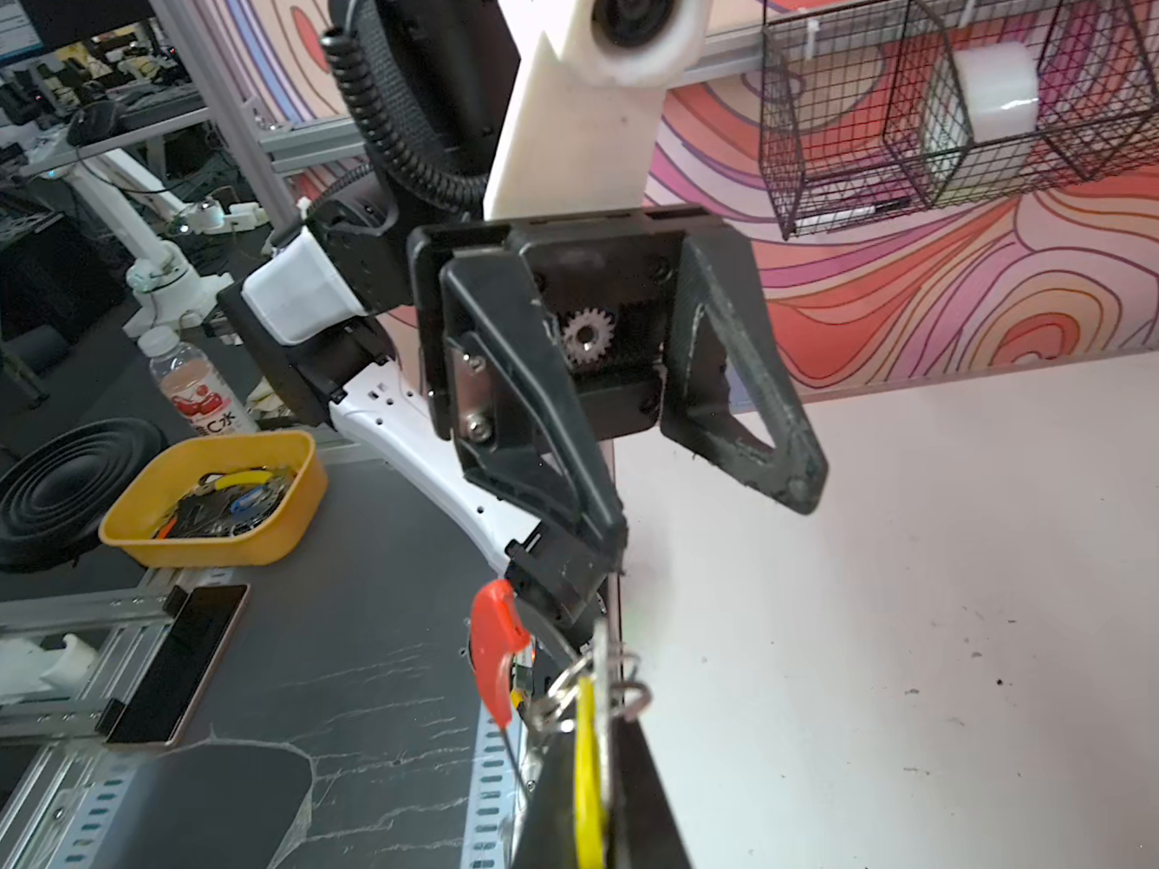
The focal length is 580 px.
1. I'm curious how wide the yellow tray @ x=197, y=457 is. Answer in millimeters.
approx. 257 millimeters
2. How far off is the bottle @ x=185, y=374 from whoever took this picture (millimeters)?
approx. 758 millimeters
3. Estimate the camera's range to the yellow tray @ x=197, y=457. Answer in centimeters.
approx. 78.0 centimeters
